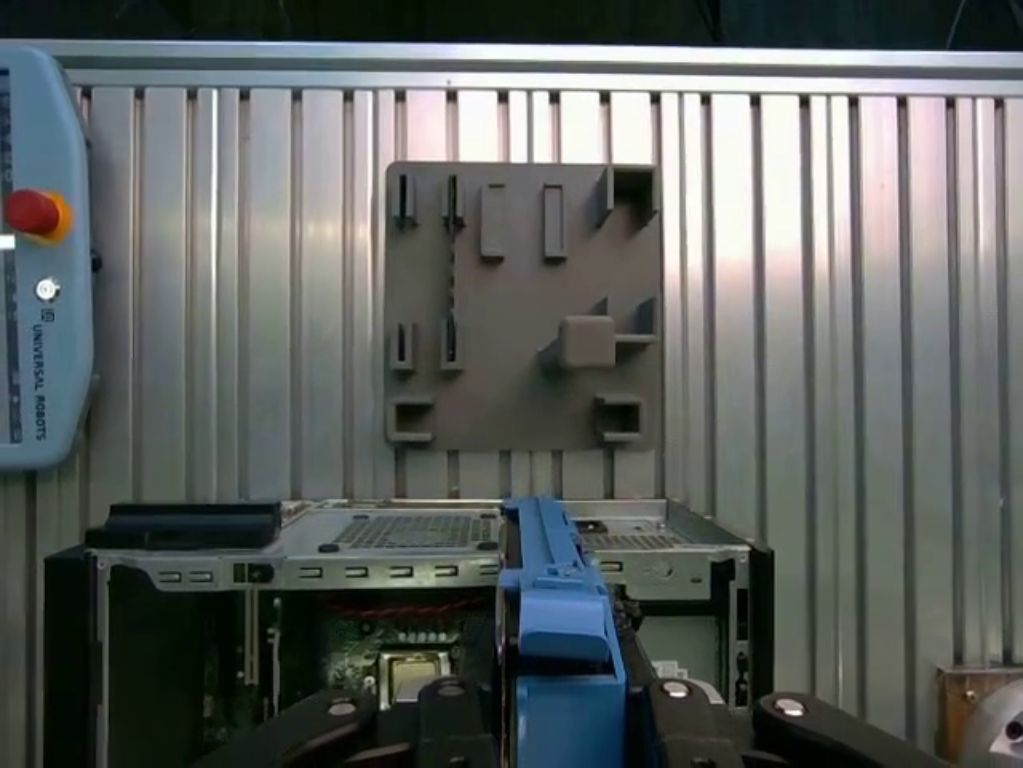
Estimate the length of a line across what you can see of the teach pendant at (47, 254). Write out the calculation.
Physical size ≈ 28.7 cm
Opposite edges: (47, 53), (47, 468)
Size in the image = 468 - 53 = 415 px
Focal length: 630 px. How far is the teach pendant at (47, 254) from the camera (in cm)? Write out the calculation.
Distance = focal length · physical size / size in the image = 630 · 28.7 / 415 = 43.6 cm
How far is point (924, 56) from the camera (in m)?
0.50
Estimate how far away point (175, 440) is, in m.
0.47
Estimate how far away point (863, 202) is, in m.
0.49
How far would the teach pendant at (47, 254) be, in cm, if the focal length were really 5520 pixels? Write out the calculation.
Distance = focal length · physical size / size in the image = 5520 · 28.7 / 415 = 381.7 cm
